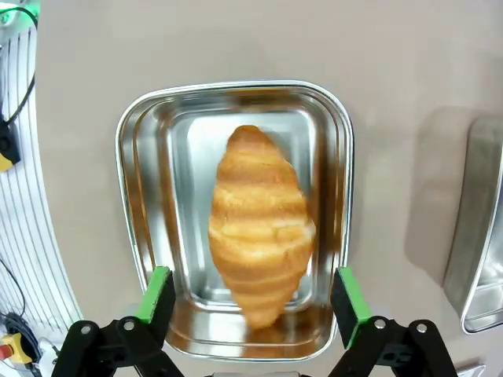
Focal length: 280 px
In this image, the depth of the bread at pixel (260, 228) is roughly 16.0 centimeters.
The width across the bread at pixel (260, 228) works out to 6.3 centimeters.
